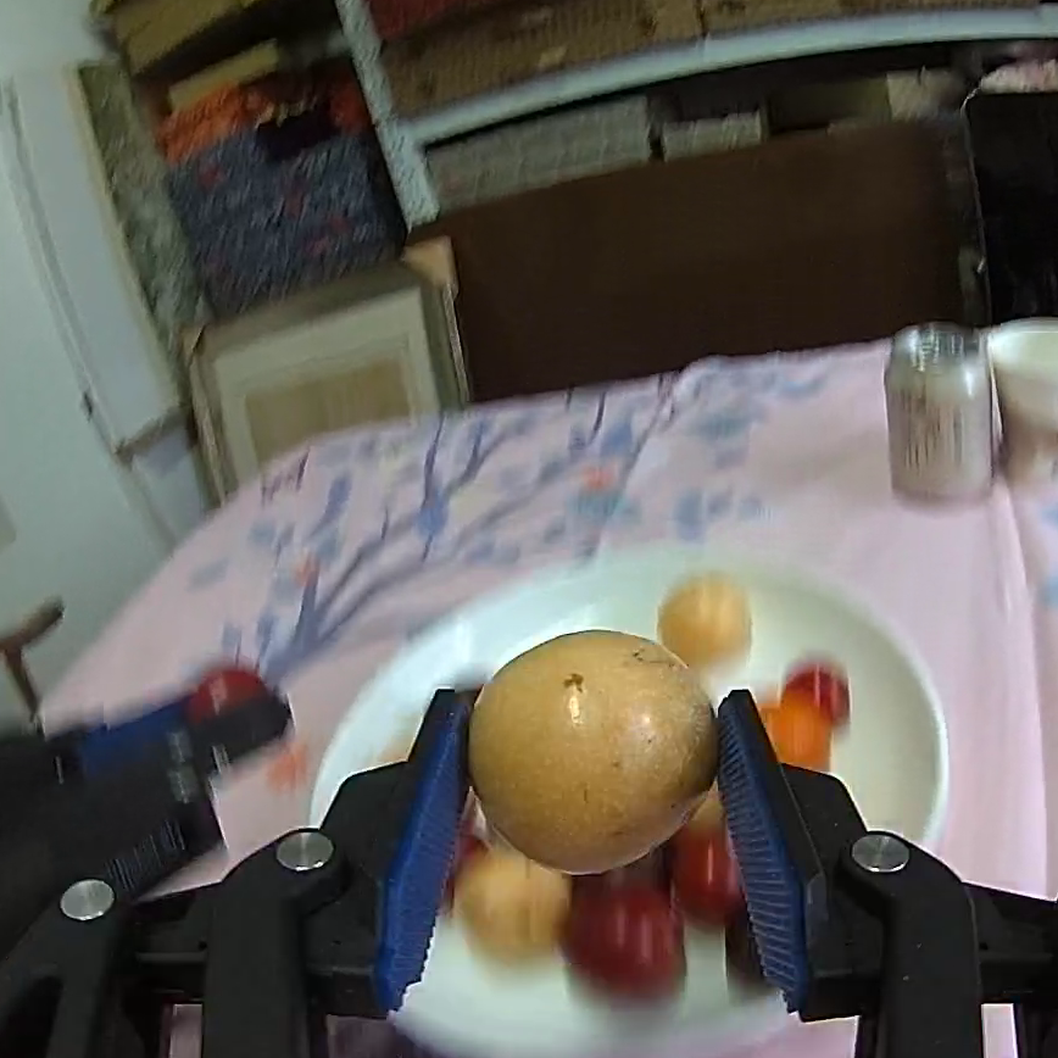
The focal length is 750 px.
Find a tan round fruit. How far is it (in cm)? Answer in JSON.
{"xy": [594, 747], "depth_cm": 9.9}
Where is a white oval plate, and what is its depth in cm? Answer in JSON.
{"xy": [506, 1018], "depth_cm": 21.1}
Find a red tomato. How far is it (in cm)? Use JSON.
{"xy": [622, 935], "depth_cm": 20.2}
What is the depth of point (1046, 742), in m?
0.255
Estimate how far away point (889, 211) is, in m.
1.001
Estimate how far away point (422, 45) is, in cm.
102.8
